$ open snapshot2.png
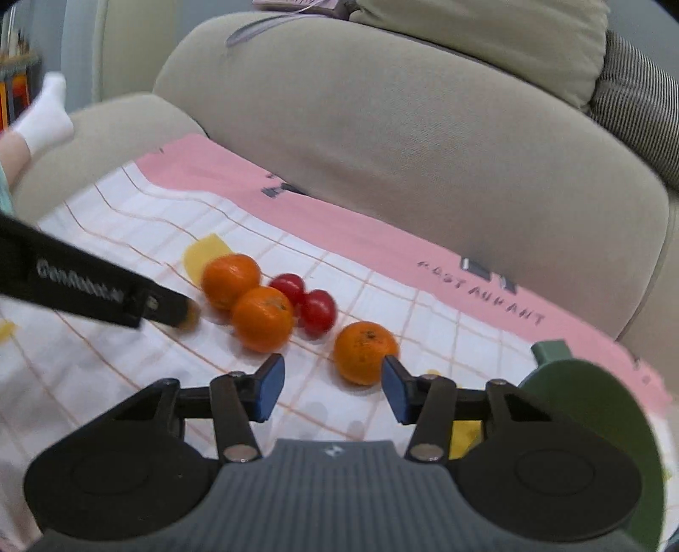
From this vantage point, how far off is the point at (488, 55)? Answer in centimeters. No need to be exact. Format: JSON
{"result_cm": 34}

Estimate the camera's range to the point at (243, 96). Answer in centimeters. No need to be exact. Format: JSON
{"result_cm": 43}

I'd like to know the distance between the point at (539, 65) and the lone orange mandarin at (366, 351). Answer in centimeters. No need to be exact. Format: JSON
{"result_cm": 48}

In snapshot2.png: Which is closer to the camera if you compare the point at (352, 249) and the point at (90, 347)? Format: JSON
{"result": "point at (90, 347)"}

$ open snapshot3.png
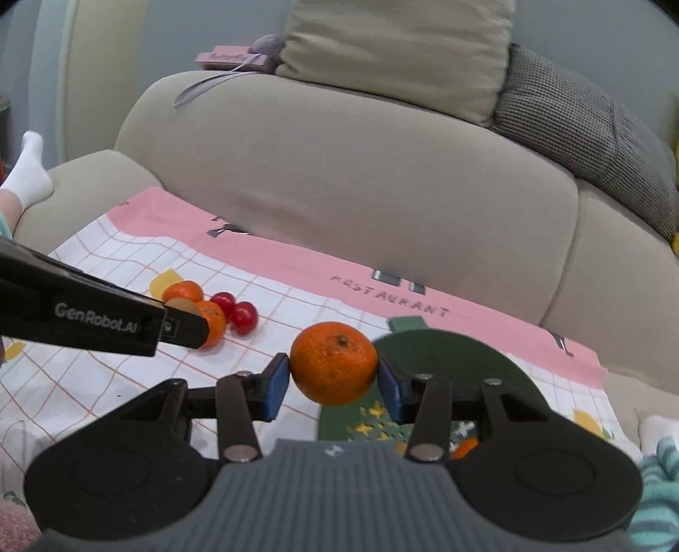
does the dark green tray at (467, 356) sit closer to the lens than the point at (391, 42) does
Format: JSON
{"result": true}

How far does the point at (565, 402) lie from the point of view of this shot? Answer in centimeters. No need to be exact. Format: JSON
{"result_cm": 33}

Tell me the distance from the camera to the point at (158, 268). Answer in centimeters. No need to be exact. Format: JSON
{"result_cm": 37}

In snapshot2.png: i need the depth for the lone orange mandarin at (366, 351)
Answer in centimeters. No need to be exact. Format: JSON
{"result_cm": 20}

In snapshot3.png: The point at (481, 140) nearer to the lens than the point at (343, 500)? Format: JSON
{"result": false}

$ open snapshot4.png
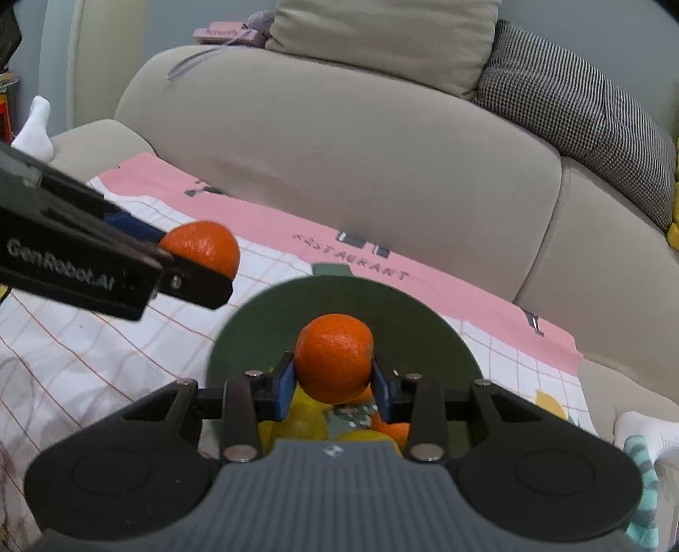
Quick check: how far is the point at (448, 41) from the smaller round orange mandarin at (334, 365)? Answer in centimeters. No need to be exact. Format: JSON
{"result_cm": 57}

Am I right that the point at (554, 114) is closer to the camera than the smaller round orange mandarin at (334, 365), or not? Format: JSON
{"result": false}

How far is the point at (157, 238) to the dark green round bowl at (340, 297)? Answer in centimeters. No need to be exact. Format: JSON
{"result_cm": 16}

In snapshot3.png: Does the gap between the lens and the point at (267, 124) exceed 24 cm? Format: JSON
{"result": true}

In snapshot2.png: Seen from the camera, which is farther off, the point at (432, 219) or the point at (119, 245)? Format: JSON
{"result": "point at (432, 219)"}

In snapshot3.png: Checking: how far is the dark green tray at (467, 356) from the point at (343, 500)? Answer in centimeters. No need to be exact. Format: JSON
{"result_cm": 25}

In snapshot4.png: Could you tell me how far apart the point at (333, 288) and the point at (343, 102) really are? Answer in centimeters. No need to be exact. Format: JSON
{"result_cm": 36}

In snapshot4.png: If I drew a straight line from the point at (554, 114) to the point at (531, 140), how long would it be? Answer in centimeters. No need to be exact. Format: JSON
{"result_cm": 7}

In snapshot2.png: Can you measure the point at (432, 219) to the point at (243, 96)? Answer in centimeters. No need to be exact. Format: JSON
{"result_cm": 35}

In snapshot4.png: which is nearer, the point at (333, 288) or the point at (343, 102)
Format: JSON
{"result": "point at (333, 288)"}

